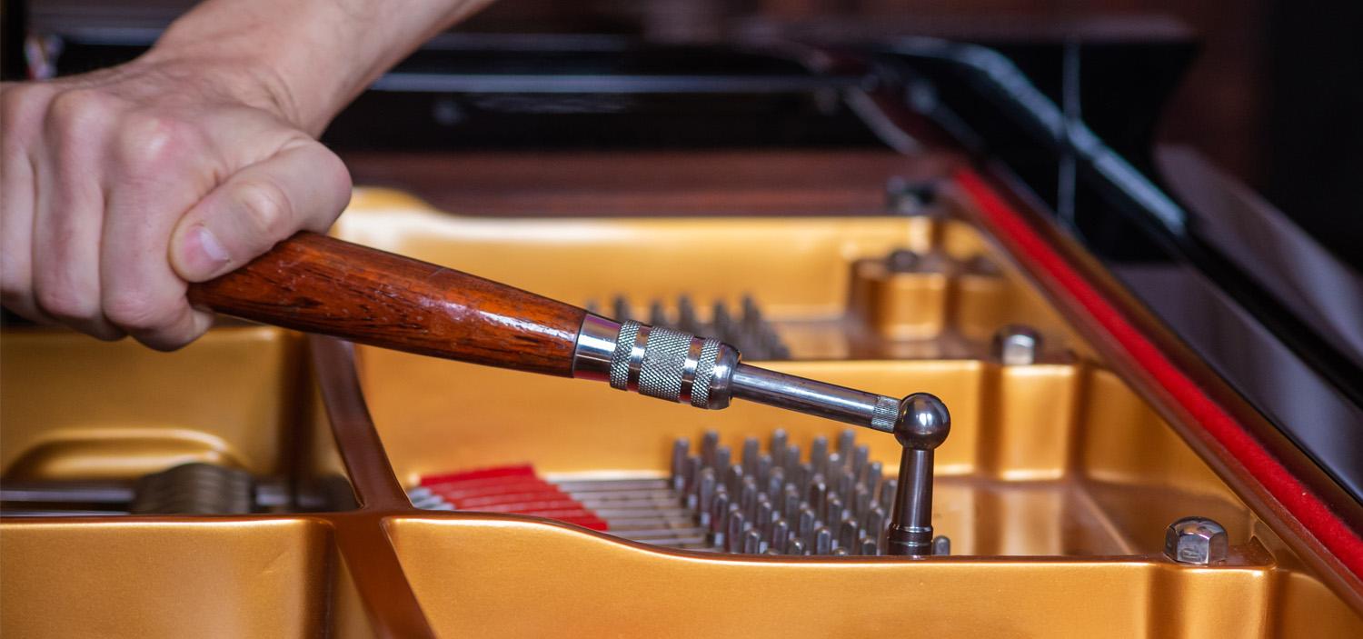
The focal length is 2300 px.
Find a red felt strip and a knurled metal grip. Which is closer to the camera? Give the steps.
Red felt strip: pixel (512, 494), depth ≈ 89.1 cm
Knurled metal grip: pixel (662, 363), depth ≈ 74.5 cm
Compare the depths: 74.5 < 89.1
Answer: knurled metal grip
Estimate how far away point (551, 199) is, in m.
1.13
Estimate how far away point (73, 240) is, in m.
0.76
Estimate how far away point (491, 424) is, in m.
0.93
